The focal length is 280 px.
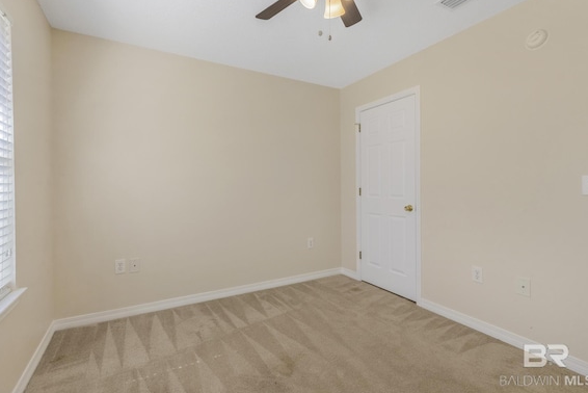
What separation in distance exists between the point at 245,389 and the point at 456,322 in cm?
184

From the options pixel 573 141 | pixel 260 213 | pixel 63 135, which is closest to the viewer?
pixel 573 141

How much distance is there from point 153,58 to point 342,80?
2114 millimetres

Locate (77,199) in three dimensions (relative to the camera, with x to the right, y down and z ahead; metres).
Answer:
(-1.84, 0.02, 2.37)

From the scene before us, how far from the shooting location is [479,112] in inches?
88.2

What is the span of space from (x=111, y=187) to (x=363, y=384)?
2500 mm

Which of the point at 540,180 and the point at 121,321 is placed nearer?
the point at 540,180

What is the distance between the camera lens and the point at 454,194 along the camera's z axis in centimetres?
244

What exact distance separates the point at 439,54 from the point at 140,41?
8.91 feet

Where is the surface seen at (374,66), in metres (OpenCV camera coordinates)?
(0.88, -1.44, 3.03)

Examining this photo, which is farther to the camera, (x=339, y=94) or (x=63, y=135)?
(x=339, y=94)

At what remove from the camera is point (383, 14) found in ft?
6.94

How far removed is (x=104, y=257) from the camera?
2.48m

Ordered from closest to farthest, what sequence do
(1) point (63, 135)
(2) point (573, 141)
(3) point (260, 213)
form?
(2) point (573, 141) < (1) point (63, 135) < (3) point (260, 213)

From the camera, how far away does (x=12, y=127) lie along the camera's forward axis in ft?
5.19

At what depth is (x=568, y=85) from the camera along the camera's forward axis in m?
1.77

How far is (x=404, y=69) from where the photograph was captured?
9.30 ft

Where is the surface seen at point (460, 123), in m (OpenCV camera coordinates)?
(1.43, -0.63, 2.37)

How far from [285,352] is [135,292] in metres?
1.55

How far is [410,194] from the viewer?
283 centimetres

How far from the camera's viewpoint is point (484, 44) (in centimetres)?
218

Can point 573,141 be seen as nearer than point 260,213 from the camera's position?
Yes

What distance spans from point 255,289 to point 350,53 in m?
2.70
